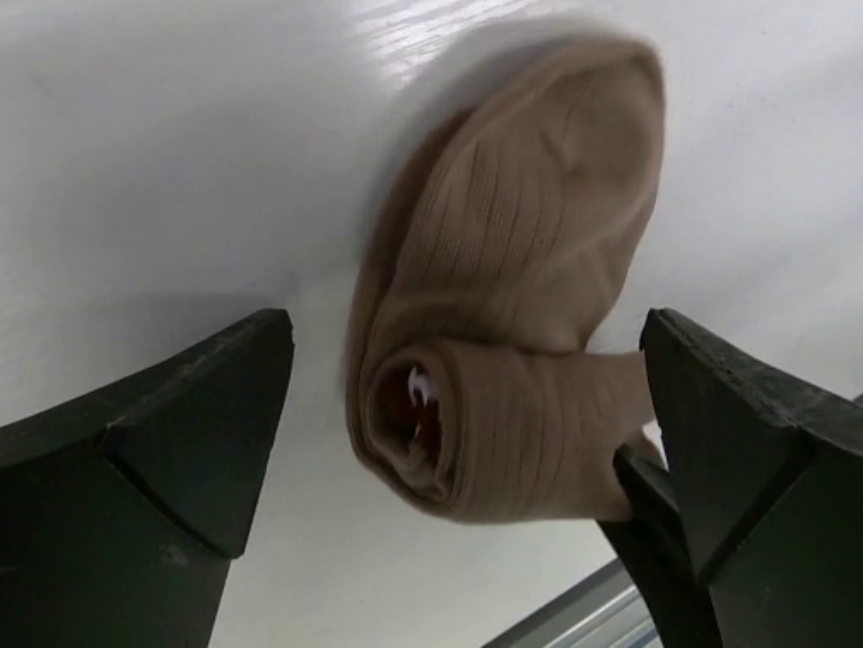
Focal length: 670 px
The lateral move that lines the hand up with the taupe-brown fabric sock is 10 mm to the right.
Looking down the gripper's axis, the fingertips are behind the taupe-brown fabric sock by 25 mm.
